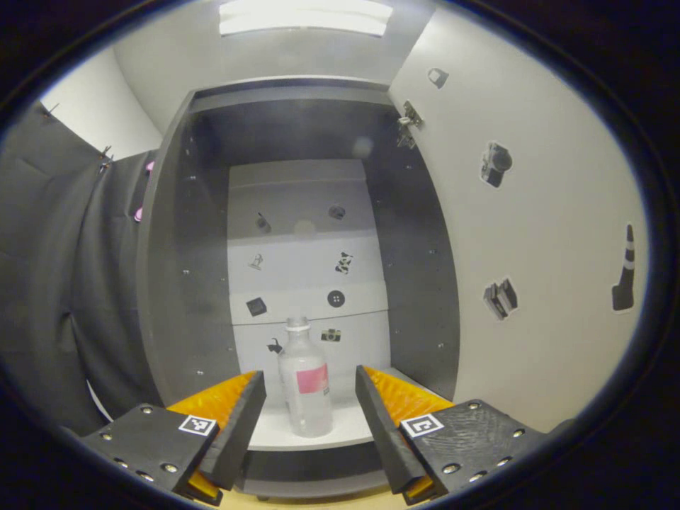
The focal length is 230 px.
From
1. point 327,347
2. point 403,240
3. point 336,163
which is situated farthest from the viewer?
point 336,163

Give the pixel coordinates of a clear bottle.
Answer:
(305, 379)

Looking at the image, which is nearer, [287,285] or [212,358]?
[212,358]

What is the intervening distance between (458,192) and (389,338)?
1.370ft

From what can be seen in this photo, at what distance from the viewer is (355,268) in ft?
1.78

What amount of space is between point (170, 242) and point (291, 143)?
0.38 metres

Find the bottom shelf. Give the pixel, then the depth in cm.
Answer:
(348,428), 24.5 cm

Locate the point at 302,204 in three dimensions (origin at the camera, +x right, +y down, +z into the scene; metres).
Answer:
(-0.095, -0.149, 0.564)

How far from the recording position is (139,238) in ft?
0.58

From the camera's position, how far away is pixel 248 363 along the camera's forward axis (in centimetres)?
45.1

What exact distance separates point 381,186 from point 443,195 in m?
0.25

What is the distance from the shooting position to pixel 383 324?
0.52m

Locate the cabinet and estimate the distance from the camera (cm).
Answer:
(176,270), 23.7 cm

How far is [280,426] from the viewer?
0.25 m

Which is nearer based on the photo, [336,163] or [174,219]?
[174,219]

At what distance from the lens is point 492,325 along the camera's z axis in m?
0.20

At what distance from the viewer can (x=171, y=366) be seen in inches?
6.81

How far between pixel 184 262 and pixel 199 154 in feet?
0.75

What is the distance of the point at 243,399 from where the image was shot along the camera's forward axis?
92mm

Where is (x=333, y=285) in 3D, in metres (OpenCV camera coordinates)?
(-0.013, 0.080, 0.526)
